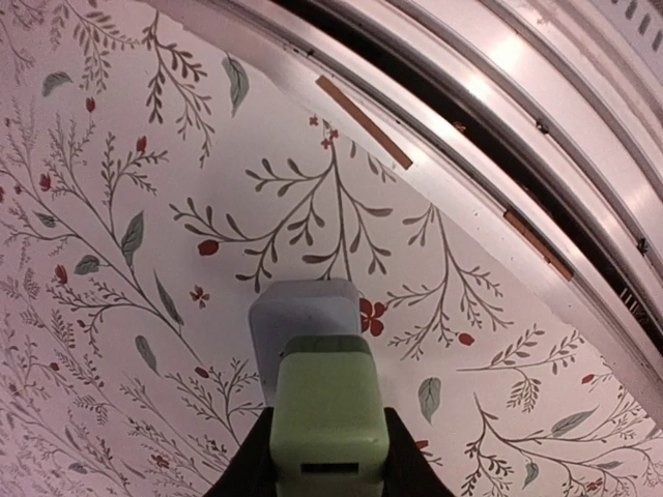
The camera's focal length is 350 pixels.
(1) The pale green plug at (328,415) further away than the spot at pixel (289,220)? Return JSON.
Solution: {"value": false}
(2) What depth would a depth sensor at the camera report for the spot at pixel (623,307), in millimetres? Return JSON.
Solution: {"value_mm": 160}
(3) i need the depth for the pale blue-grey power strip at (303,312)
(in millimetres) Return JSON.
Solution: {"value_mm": 122}
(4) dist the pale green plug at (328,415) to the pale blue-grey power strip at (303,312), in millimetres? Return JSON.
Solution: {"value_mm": 54}
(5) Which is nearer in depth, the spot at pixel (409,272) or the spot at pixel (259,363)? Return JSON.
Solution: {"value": "spot at pixel (259,363)"}
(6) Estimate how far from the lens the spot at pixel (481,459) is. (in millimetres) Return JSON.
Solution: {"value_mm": 170}
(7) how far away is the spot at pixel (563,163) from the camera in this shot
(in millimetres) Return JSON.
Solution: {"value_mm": 134}
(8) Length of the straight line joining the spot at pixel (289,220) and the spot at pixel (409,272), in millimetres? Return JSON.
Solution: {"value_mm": 57}
